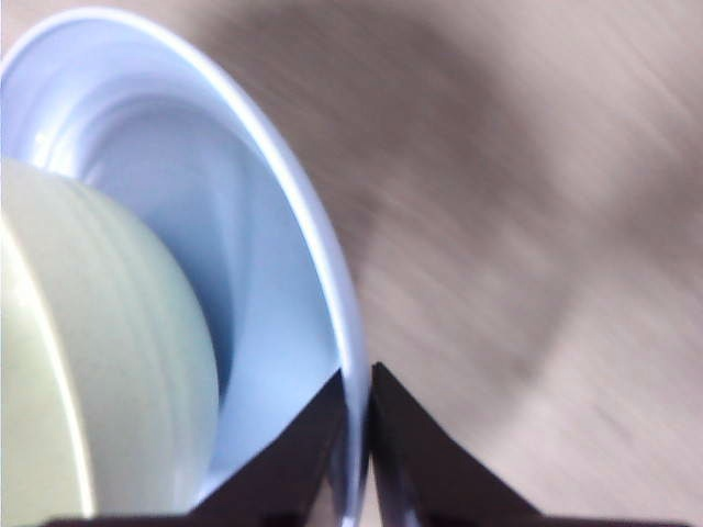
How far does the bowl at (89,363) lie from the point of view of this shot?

Roughly 100 millimeters.

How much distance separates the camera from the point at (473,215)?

Roughly 163 millimeters.

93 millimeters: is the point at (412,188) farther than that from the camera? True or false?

True.

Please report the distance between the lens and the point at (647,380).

Roughly 145 millimeters.

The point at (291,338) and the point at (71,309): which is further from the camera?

The point at (291,338).

